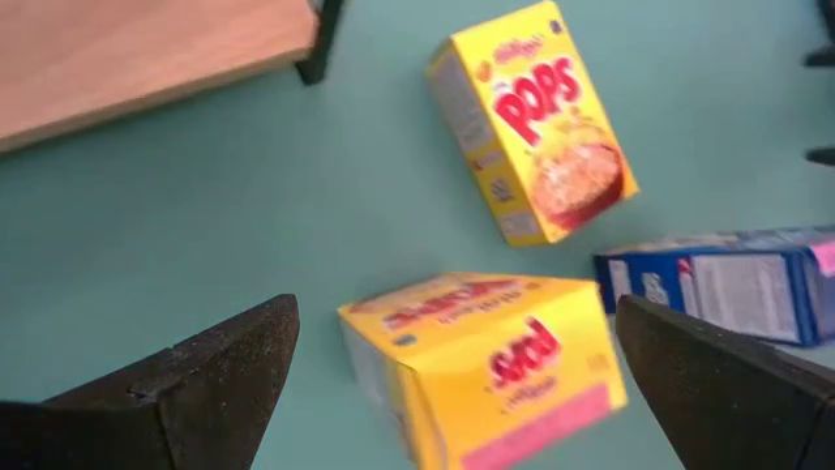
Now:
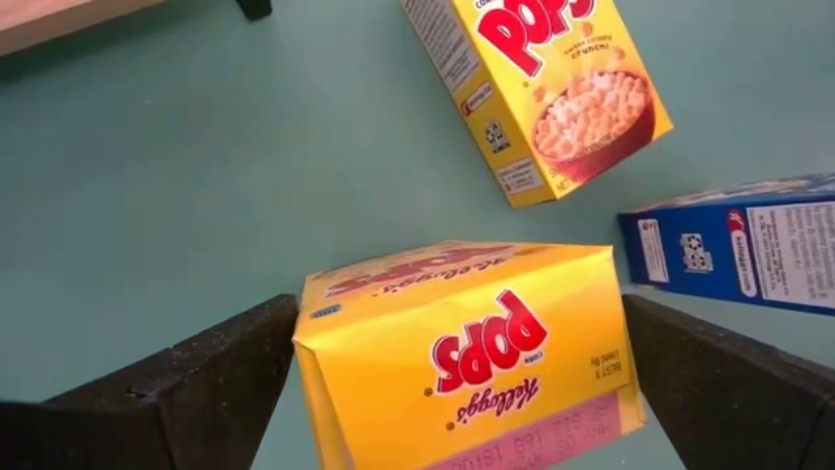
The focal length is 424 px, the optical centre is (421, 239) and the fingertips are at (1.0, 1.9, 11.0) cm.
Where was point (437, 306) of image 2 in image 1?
[488, 332]
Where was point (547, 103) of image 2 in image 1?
[544, 168]
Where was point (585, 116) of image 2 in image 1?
[572, 179]
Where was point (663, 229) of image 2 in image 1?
[629, 269]
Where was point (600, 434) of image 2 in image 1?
[597, 410]
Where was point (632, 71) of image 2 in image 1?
[608, 145]
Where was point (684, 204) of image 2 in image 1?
[648, 251]
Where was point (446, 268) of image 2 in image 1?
[478, 301]
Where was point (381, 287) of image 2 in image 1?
[435, 320]
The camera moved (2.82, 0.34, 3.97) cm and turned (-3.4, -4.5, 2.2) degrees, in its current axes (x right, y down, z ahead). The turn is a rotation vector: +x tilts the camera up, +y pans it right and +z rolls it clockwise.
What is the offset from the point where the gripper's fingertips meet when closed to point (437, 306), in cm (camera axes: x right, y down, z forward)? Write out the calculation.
Match in image 1: (488, 332)
Lens distortion: small
Without the rotation = (488, 332) rotated by (3.4, 4.5, -2.2) degrees = (525, 304)
Shift in x = 525 - 437 = 88 px
Pixels from centre = 525 - 421 = 104 px
Depth = (focal length × move right - pixels from centre × move ahead) / shift = (424 × 2.82 - 104 × 3.97) / 88 = (1195.68 - 412.88) / 88 = 782.8 / 88 = 8.9 cm
Right of the camera = (x - centre x) × depth / focal length = (437 - 421) × 8.9 / 424 = 0.3 cm
Down from the camera = (y - centre y) × depth / focal length = (306 - 239) × 8.9 / 424 = 1.4 cm
From the fingertips = (right, down, depth) - fingertips = (0.3, 1.4, 8.9) - (1.0, 1.9, 11.0) = (-0.7, -0.5, -2.1) cm
If I closed now, would that point be between the fingertips? maybe
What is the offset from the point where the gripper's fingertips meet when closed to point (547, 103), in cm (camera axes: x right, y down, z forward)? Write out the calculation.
Match in image 1: (544, 168)
Lens distortion: small
Without the rotation = (544, 168) rotated by (3.4, 4.5, -2.2) degrees = (579, 134)
Shift in x = 579 - 547 = 32 px
Pixels from centre = 579 - 421 = 158 px
Depth = (focal length × move right - pixels from centre × move ahead) / shift = (424 × 2.82 - 158 × 3.97) / 32 = (1195.68 - 627.26) / 32 = 568.42 / 32 = 17.8 cm
Right of the camera = (x - centre x) × depth / focal length = (547 - 421) × 17.8 / 424 = 5.3 cm
Down from the camera = (y - centre y) × depth / focal length = (103 - 239) × 17.8 / 424 = -5.7 cm
From the fingertips = (right, down, depth) - fingertips = (5.3, -5.7, 17.8) - (1.0, 1.9, 11.0) = (4.3, -7.6, 6.8) cm
If I closed now, would that point be between the fingertips? no
